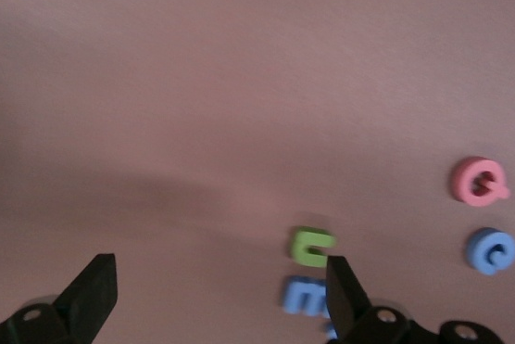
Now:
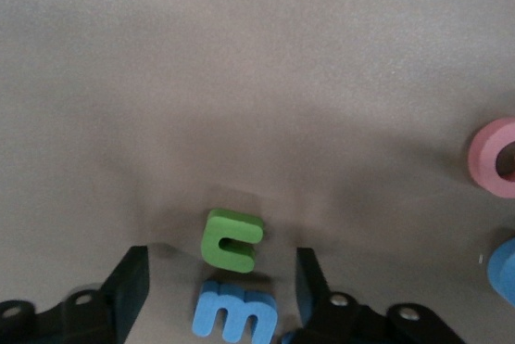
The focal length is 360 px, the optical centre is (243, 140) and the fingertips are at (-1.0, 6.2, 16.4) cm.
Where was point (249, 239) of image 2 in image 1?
[326, 245]
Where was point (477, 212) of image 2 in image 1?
[458, 215]
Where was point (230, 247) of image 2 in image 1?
[313, 251]
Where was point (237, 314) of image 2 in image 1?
[314, 296]
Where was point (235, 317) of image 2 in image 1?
[313, 298]
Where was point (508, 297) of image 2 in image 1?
[480, 268]
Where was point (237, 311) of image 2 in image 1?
[314, 293]
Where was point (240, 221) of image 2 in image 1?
[319, 233]
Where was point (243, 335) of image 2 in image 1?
[317, 310]
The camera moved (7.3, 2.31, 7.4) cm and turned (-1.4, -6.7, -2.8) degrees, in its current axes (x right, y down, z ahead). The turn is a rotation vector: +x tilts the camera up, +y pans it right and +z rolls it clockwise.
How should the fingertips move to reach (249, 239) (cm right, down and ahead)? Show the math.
Match in image 1: (326, 245)
Lens distortion: small
With the camera's turn undone = (326, 245) rotated by (1.4, 6.7, 2.8) degrees = (366, 244)
Disparity in x = 366 - 249 = 117 px
Pixels from centre = 366 - 243 = 123 px
Depth = (focal length * move right - pixels from centre * move ahead) / disparity = (360 * 7.3 - 123 * 7.4) / 117 = (2628 - 910.2) / 117 = 1717.8 / 117 = 14.7 cm
Right of the camera = (x - centre x) * depth / focal length = (249 - 243) * 14.7 / 360 = 0.2 cm
Down from the camera = (y - centre y) * depth / focal length = (239 - 140) * 14.7 / 360 = 4.0 cm
From the fingertips = (right, down, depth) - fingertips = (0.2, 4.0, 14.7) - (-1.0, 6.2, 16.4) = (1.2, -2.2, -1.7) cm
Would closing now pinch that exact spot? no
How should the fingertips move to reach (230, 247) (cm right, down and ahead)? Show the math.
Match in image 1: (313, 251)
Lens distortion: small
With the camera's turn undone = (313, 251) rotated by (1.4, 6.7, 2.8) degrees = (352, 249)
Disparity in x = 352 - 230 = 122 px
Pixels from centre = 352 - 243 = 109 px
Depth = (focal length * move right - pixels from centre * move ahead) / disparity = (360 * 7.3 - 109 * 7.4) / 122 = (2628 - 806.6) / 122 = 1821.4 / 122 = 14.9 cm
Right of the camera = (x - centre x) * depth / focal length = (230 - 243) * 14.9 / 360 = -0.5 cm
Down from the camera = (y - centre y) * depth / focal length = (247 - 140) * 14.9 / 360 = 4.4 cm
From the fingertips = (right, down, depth) - fingertips = (-0.5, 4.4, 14.9) - (-1.0, 6.2, 16.4) = (0.5, -1.8, -1.5) cm
Would closing now pinch that exact spot? no
